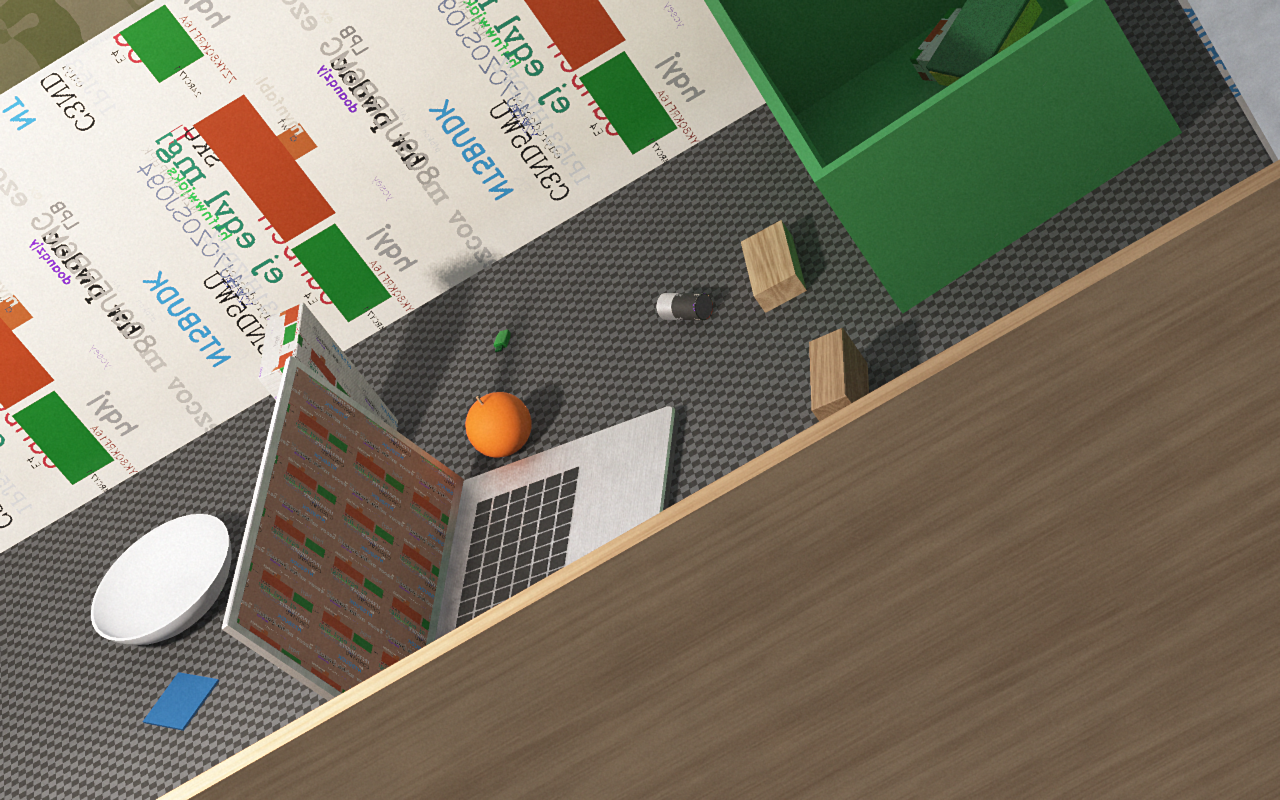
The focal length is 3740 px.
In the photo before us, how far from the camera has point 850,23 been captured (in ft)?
12.077

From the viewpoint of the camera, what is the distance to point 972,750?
9.759 ft

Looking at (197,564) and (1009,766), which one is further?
(197,564)

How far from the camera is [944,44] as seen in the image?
3.559 meters

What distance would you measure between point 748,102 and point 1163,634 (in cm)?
105.3

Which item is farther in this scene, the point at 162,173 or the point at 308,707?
the point at 162,173

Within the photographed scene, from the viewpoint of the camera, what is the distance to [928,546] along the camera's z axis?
285.3 centimetres

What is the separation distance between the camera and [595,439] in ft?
11.454

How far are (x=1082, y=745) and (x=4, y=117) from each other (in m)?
1.332

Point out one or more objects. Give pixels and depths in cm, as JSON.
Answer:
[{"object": "laptop", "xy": [414, 531], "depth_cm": 346.2}, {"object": "battery", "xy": [684, 306], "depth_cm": 355.0}]

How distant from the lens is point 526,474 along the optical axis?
3.510m

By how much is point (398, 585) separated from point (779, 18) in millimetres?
697

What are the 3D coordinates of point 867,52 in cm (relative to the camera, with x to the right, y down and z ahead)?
(22.5, -34.4, 370.2)

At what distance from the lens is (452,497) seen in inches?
138.96

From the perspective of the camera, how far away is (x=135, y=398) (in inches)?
153.73

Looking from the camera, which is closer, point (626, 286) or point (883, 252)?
point (883, 252)

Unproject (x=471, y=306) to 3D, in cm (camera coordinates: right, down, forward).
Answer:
(-17.1, -9.5, 379.0)

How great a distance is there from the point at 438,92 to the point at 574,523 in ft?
1.845
